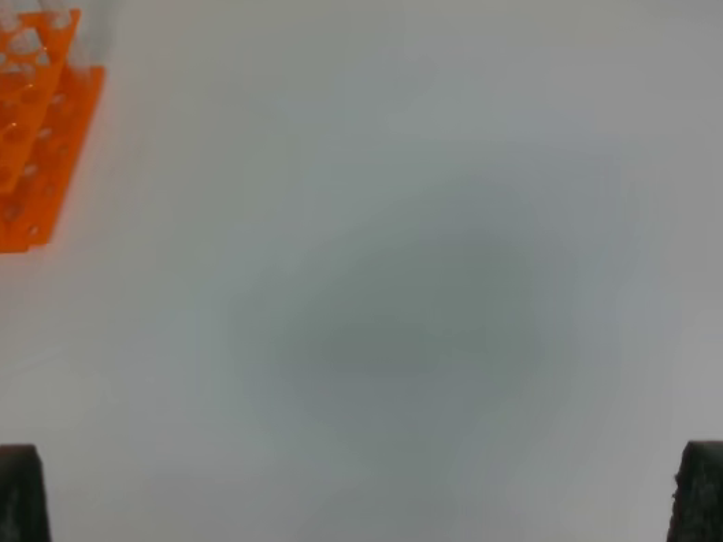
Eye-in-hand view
Which of these is closer to the viewer: the spot at [348, 359] or the spot at [62, 199]? Answer in JSON.
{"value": "spot at [348, 359]"}
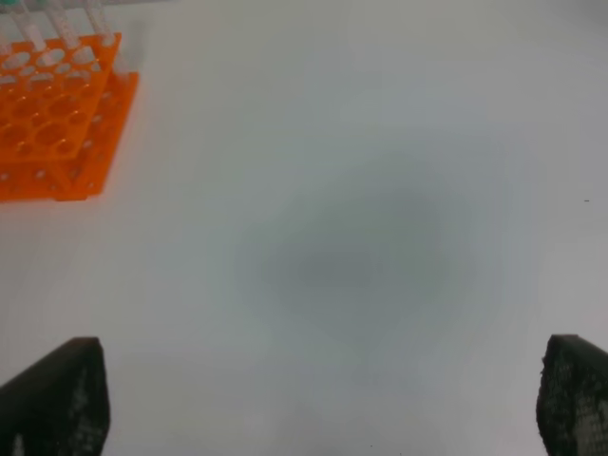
Which of these is closer to the viewer: the spot at [465, 382] or the spot at [454, 228]? Answer in JSON.
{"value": "spot at [465, 382]"}
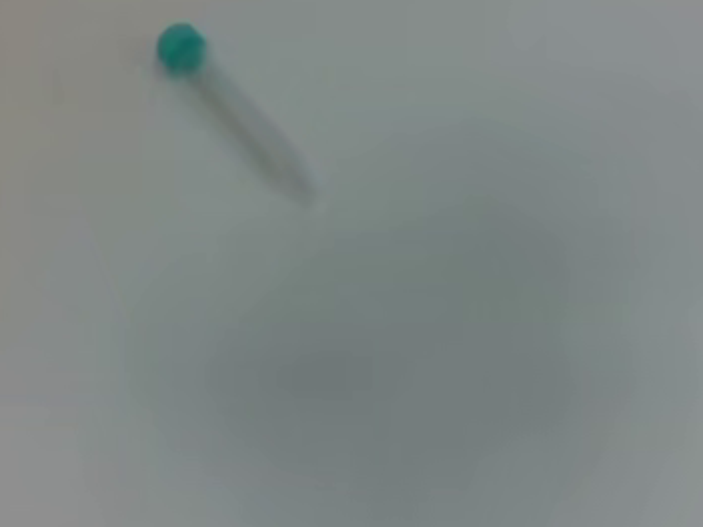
Which of these is closer to the viewer: the spot at [317, 23] or the spot at [109, 415]? Answer in JSON.
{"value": "spot at [109, 415]"}
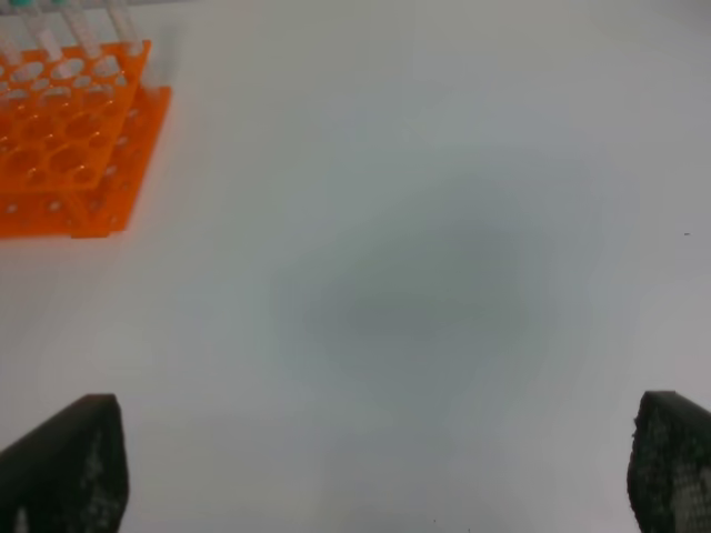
Which of these is closer to the viewer: the rack located at [66, 146] or the spot at [183, 141]? Answer in JSON.
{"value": "rack located at [66, 146]"}
